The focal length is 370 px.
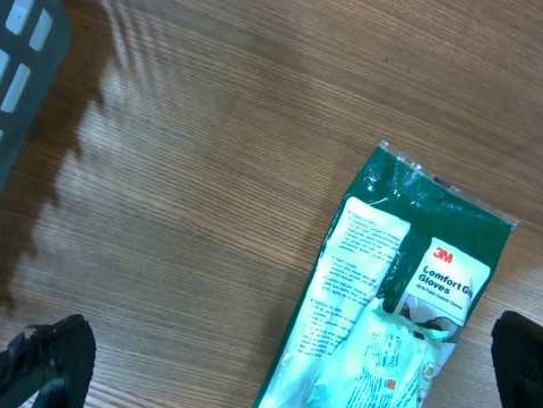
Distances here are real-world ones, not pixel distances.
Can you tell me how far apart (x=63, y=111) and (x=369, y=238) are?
0.748 ft

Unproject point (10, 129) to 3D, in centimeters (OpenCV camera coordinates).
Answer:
(-16.5, -4.7, 24.5)

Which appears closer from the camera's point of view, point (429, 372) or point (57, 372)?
point (57, 372)

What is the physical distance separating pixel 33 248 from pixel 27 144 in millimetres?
70

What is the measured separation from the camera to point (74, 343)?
83 mm

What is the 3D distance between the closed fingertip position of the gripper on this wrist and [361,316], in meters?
0.164

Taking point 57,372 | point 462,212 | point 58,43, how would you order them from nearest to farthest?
point 57,372 → point 58,43 → point 462,212

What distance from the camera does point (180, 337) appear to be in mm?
266

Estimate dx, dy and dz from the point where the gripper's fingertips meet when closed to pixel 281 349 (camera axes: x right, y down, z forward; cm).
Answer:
(0.0, 6.9, 16.4)

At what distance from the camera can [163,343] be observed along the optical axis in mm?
266

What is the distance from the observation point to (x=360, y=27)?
0.275 metres

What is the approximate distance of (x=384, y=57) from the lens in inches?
10.91

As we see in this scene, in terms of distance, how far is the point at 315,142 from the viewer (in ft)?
0.896

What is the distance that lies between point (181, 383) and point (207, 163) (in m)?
0.158

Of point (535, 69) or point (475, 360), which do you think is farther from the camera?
point (535, 69)

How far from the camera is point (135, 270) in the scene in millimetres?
263

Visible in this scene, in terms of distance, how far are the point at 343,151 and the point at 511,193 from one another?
14.8 centimetres

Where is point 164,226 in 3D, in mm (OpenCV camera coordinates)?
(-74, 15, 264)

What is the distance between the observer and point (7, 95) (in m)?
0.229

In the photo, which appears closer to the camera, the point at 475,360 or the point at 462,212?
the point at 475,360

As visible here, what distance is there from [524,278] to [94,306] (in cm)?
33.4

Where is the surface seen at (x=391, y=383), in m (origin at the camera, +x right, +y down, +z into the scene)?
(0.077, 0.115, 0.228)

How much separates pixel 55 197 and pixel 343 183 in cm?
20.0

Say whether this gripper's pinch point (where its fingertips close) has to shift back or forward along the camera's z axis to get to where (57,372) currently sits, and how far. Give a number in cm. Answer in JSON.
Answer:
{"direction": "back", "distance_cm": 1.8}

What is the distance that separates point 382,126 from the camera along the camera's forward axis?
0.277 metres

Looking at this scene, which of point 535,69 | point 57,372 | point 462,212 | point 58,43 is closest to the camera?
point 57,372

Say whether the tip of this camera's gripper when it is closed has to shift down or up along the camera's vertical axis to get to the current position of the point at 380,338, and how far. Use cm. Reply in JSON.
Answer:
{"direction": "down", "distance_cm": 5.3}
